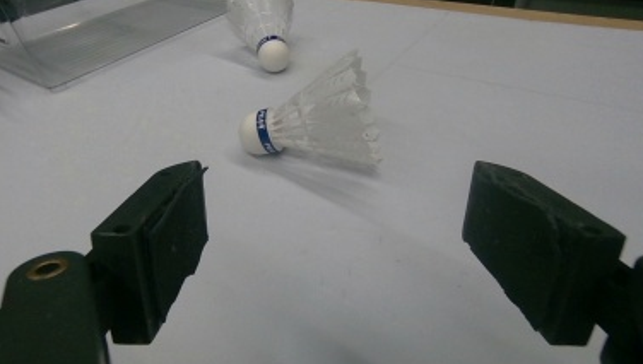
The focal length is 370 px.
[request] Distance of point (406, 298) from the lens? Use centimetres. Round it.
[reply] 15 cm
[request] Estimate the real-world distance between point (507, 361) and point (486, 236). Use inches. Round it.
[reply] 3 in
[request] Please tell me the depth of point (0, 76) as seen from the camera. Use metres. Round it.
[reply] 0.32 m
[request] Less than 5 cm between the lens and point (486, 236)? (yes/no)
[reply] No
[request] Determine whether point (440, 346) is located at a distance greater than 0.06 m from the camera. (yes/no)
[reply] Yes
